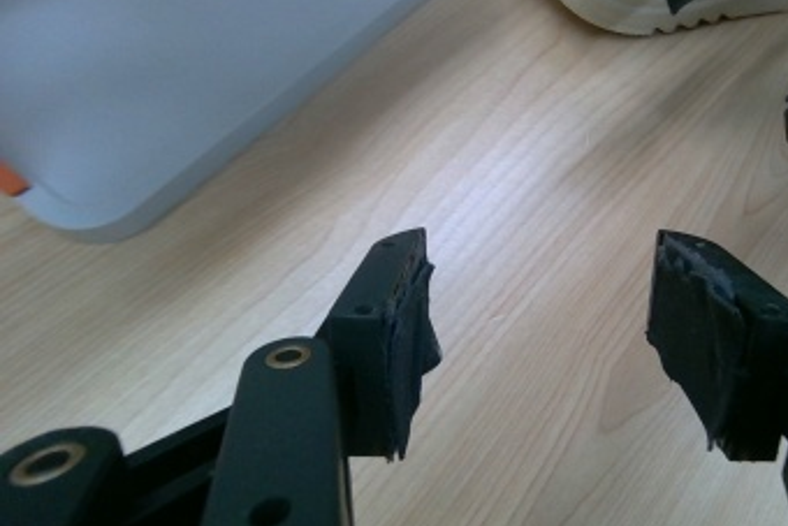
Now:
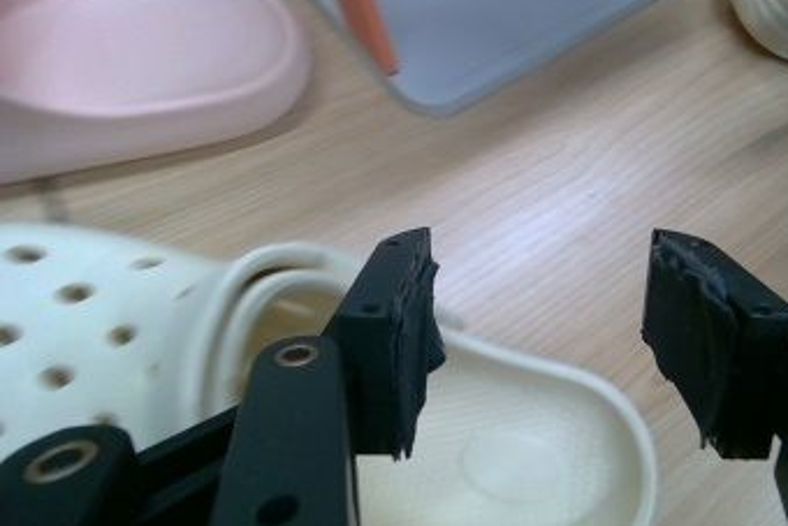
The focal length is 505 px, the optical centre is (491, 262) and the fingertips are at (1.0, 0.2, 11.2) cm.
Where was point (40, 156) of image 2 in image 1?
out of view
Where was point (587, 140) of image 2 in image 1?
[364, 214]
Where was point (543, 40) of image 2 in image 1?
[276, 81]
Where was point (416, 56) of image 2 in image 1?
[66, 157]
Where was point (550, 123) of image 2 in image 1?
[306, 203]
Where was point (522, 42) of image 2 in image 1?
[244, 92]
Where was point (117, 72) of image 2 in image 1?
out of view
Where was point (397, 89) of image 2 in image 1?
[32, 214]
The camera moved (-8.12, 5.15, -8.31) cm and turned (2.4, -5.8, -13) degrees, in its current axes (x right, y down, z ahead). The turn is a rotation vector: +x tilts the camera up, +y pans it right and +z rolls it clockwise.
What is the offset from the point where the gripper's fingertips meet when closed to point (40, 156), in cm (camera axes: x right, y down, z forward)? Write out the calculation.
In image 1: out of view, so can't triangulate
Estimated depth ≈ 21.8 cm
Right of the camera ≈ -19.7 cm
Down from the camera ≈ -4.6 cm
Offset = (right, down, depth) - fingertips = (-19.7, -4.6, 21.8) - (1.0, 0.2, 11.2) = (-20.7, -4.8, 10.6) cm
Would the fingertips close on that exact spot? no
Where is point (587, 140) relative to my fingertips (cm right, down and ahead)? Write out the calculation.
In image 1: (364, 214)
Lens distortion: small
Corrected for the turn = (364, 214) rotated by (-2.4, 5.8, 13) degrees = (428, 215)
Disparity in x = 428 - 587 = -159 px
Pixels from centre = 428 - 491 = -63 px
Depth = (focal length * move right - pixels from centre * move ahead) / disparity = (505 * (-8.12) - (-63) * (-8.31)) / (-159) = (-4100.6 - 523.53) / (-159) = -4624.13 / (-159) = 29.1 cm
Right of the camera = (x - centre x) * depth / focal length = (587 - 491) * 29.1 / 505 = 5.5 cm
Down from the camera = (y - centre y) * depth / focal length = (140 - 262) * 29.1 / 505 = -7.0 cm
Offset = (right, down, depth) - fingertips = (5.5, -7.0, 29.1) - (1.0, 0.2, 11.2) = (4.5, -7.2, 17.9) cm
Would the fingertips close on that exact spot? no
